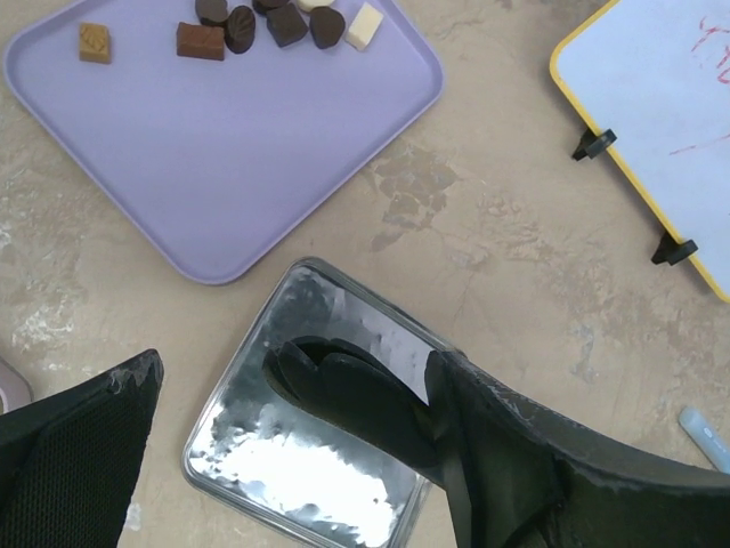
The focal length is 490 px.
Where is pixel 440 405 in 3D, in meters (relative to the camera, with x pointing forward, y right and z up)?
(0.145, 0.022, -0.039)

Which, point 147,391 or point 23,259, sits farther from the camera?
point 23,259

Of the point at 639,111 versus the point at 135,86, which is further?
the point at 639,111

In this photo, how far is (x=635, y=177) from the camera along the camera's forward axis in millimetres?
528

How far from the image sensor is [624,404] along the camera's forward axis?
51.2 cm

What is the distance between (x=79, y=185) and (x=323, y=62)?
222 mm

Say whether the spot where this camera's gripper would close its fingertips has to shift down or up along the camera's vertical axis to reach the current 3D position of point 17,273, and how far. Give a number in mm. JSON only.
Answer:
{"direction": "up", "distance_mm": 27}

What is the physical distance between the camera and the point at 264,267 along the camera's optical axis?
0.37m

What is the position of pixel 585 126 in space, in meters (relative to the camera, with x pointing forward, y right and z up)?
(0.547, 0.237, 0.159)

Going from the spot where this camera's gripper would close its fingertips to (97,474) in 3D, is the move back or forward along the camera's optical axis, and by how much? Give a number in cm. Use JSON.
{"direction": "back", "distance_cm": 4.6}

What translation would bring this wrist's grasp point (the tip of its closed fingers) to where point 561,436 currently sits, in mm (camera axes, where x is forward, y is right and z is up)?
(-59, 53, -2)

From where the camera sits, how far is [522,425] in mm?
94

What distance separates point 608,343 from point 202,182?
424 mm

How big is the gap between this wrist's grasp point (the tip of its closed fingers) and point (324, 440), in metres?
0.24

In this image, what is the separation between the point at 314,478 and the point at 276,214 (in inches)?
7.99

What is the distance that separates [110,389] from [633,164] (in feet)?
1.81

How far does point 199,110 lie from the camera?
1.203 feet

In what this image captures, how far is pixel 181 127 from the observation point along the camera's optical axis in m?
0.36

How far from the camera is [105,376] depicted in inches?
4.39

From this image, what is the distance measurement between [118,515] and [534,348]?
42.3 cm

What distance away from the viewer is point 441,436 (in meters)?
0.14

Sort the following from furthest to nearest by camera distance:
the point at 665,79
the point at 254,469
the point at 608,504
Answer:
the point at 665,79, the point at 254,469, the point at 608,504

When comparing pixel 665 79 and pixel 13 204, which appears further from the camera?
pixel 665 79

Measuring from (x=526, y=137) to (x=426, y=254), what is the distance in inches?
6.99

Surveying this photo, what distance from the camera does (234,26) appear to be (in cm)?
37.4

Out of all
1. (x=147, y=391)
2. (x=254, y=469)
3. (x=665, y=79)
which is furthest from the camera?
(x=665, y=79)

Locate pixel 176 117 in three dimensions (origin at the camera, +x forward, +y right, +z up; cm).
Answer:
(35.9, -14.2, 11.8)
